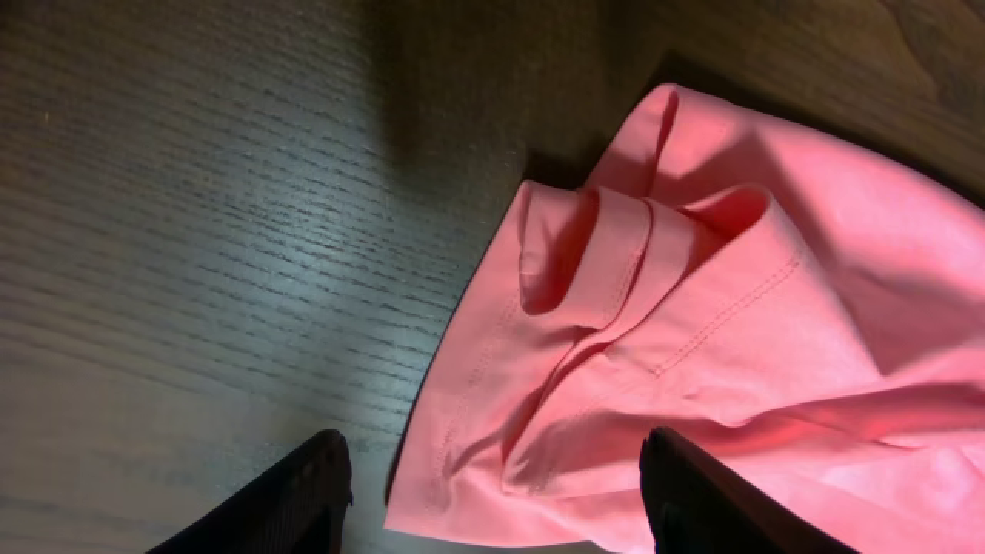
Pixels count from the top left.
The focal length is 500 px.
- Which way is the pink cloth seen at (730,297) from the hand, and how far along each of the hand's axes? Roughly is fine.
- 7 cm to the right / 0 cm up / 6 cm forward
